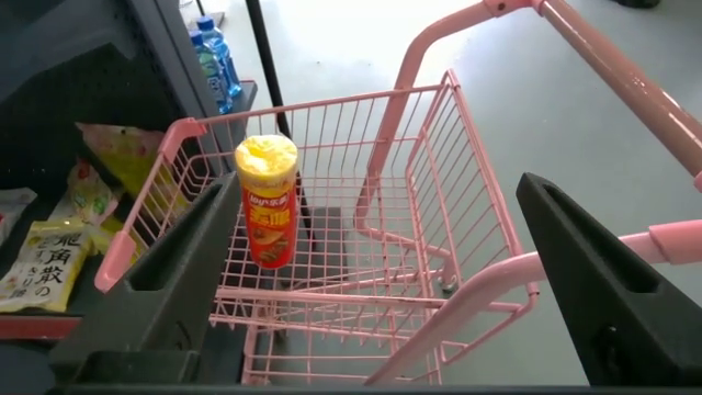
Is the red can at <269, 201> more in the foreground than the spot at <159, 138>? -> Yes.
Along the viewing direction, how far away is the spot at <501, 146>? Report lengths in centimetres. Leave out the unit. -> 170.3
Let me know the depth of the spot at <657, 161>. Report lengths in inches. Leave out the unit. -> 63.4
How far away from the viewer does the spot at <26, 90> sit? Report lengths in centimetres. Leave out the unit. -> 58.6
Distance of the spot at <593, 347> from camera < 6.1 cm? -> No.
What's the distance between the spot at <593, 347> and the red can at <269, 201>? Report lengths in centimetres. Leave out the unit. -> 37.3
